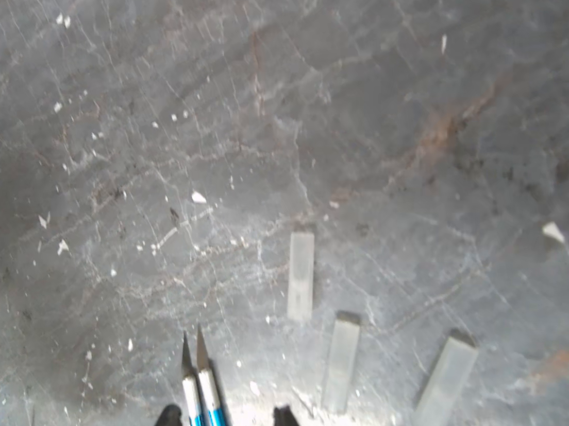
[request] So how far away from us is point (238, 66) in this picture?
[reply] about 18.9 centimeters
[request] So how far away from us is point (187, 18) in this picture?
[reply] about 19.5 centimeters
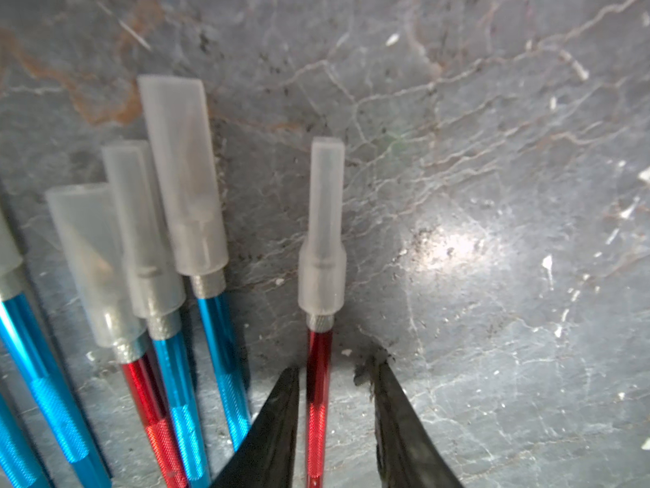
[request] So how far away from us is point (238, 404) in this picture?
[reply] about 9.4 centimeters
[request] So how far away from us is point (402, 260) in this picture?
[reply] about 7.7 centimeters
